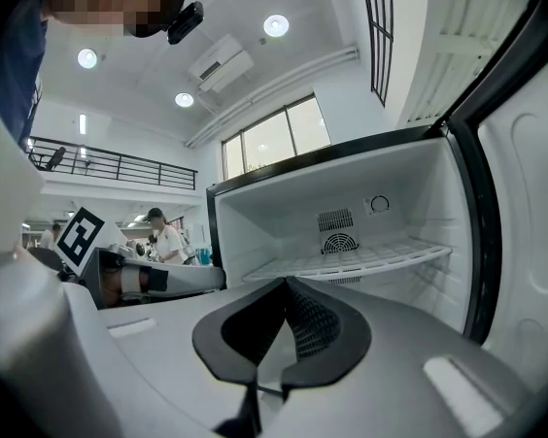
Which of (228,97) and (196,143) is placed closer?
(228,97)

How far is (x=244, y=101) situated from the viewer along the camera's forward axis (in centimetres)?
318.4

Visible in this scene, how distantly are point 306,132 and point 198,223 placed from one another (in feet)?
13.541

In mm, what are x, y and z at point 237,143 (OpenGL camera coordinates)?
(-1198, 2401, -4298)

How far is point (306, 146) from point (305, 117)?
796mm

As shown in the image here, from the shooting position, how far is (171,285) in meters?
0.118

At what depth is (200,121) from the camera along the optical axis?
13.390 feet

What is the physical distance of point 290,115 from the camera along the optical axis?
3.313m

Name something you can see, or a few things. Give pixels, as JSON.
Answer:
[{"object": "wire shelf", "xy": [372, 257]}]

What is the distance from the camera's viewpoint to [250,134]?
402.4cm

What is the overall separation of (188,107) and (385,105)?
199.67 inches

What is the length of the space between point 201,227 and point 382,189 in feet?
15.295

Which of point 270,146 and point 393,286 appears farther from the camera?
point 270,146

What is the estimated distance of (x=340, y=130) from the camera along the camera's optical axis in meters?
2.451

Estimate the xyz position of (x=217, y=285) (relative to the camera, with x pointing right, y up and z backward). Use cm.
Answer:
(-6.0, -7.0, -14.6)

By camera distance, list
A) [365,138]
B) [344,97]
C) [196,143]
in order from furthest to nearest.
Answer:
1. [196,143]
2. [344,97]
3. [365,138]

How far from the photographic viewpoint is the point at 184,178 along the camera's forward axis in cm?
432.7

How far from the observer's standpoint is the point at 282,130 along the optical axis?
11.320ft
